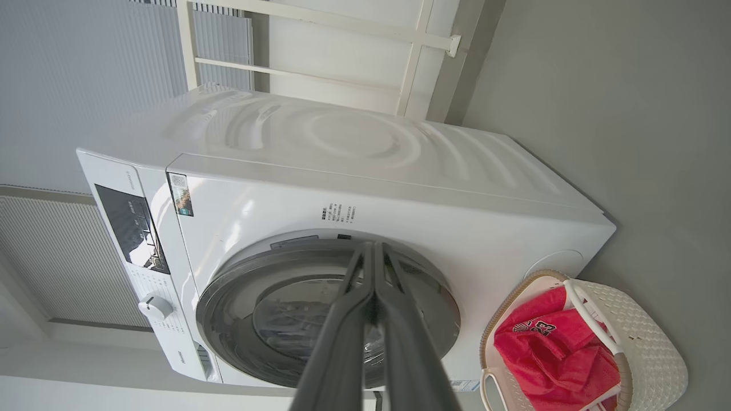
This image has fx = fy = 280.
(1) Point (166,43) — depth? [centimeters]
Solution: Roughly 102.6 centimeters.
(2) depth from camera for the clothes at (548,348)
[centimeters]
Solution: About 41.2 centimeters.
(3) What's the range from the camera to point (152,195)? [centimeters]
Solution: Estimated at 38.6 centimeters.
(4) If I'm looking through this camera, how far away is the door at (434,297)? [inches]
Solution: The depth is 17.0 inches.
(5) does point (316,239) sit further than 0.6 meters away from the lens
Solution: nope
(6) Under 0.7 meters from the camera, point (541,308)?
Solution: yep
